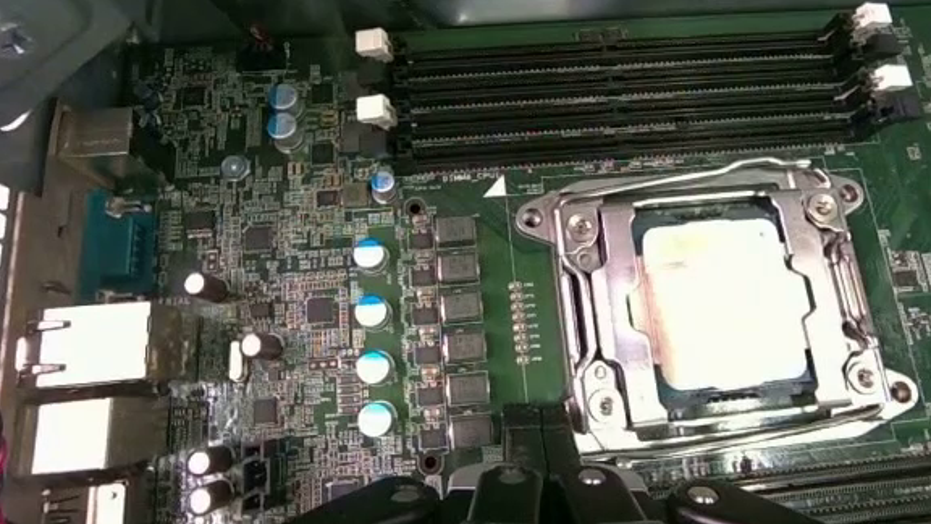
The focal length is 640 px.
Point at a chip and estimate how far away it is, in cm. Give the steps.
Pixel: (711, 303)
Edge pixels: (712, 219), (738, 389)
Apparent size = sqrt((738 - 712)^2 + (389 - 219)^2) = 172 px
True size ≈ 4.4 cm
Distance from the camera = focal length * true size / apparent size = 640 * 4.4 / 172 = 16.4 cm
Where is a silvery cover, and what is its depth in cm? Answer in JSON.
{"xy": [721, 211], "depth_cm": 18.2}
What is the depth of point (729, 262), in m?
0.171
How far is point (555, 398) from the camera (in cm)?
16.6
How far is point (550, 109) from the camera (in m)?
0.188
